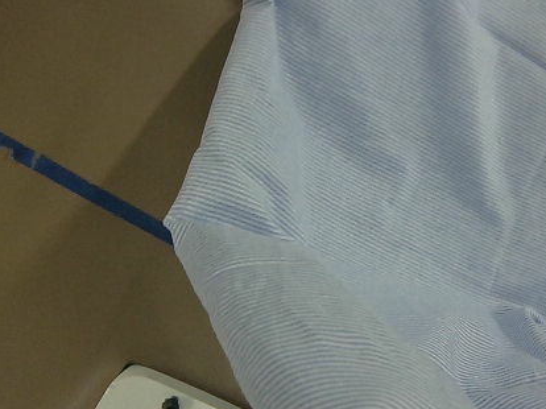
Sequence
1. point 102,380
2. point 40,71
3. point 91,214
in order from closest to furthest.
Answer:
point 40,71
point 91,214
point 102,380

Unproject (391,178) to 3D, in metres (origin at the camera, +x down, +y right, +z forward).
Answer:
(-0.016, 0.074, 0.378)

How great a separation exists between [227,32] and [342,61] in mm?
70

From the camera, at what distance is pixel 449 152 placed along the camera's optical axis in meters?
0.380

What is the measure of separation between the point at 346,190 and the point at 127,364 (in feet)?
0.592

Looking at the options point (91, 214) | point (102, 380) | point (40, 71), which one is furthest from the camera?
point (102, 380)

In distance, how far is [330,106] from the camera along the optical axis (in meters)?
0.363

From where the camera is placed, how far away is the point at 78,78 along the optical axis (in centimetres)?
35.6

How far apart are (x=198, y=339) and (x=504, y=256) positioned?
21.1 cm

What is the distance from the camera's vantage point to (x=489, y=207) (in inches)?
15.66

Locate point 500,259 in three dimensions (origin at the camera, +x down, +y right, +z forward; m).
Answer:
(0.037, 0.153, 0.407)

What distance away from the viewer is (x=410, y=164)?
377 mm

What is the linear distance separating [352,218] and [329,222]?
0.055ft

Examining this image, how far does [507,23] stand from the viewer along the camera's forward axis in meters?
0.363

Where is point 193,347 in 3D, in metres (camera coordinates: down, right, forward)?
(0.093, -0.052, 0.407)

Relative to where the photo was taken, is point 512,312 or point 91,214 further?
point 512,312

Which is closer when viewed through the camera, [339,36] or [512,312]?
[339,36]

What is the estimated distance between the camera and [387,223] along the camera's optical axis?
1.263ft

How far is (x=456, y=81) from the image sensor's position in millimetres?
365

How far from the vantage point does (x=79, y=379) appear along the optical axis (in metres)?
0.401

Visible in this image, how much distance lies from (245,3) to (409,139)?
0.127 m

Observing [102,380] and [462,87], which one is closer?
[462,87]

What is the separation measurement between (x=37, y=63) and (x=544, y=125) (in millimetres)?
315
